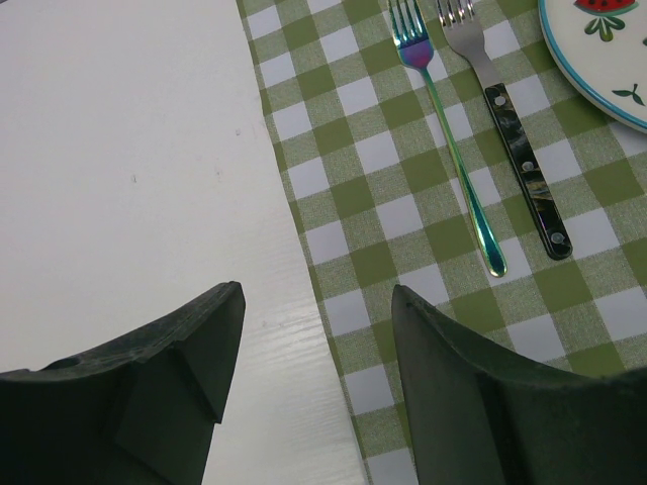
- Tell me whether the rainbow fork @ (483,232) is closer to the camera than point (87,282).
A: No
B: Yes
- B: Yes
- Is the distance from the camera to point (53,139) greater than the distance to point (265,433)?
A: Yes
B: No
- A: Yes
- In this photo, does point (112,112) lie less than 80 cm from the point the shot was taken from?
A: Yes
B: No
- A: Yes
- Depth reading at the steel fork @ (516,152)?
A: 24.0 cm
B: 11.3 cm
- A: 24.0 cm
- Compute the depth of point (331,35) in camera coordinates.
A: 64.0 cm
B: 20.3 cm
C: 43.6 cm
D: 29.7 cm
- D: 29.7 cm
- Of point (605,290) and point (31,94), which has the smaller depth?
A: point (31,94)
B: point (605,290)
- B: point (605,290)
